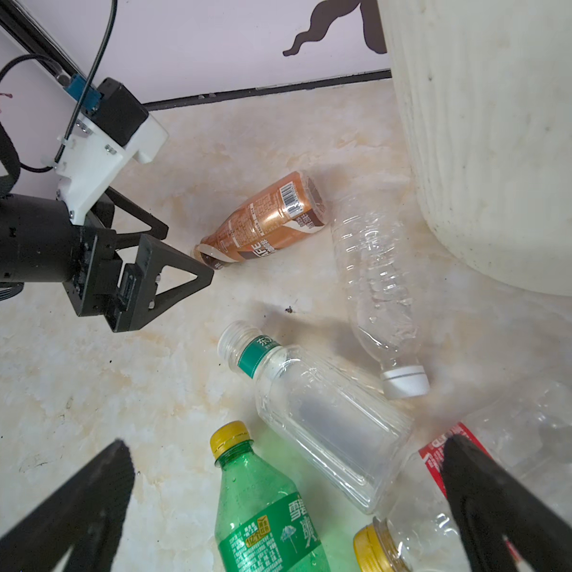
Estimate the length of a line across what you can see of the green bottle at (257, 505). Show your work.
Physical size: about 5.7 cm
Endpoints: (216, 521), (297, 490)
Apparent size = sqrt((297 - 216)^2 + (521 - 490)^2) = 87 px
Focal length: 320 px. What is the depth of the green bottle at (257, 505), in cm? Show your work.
Depth = focal length * physical size / apparent size = 320 * 5.7 / 87 = 21.0 cm
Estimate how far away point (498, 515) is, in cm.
7.2
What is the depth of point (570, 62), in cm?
9.8
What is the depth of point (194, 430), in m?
0.305
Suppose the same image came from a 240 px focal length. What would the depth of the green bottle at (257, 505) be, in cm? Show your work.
Depth = focal length * physical size / apparent size = 240 * 5.7 / 87 = 15.7 cm
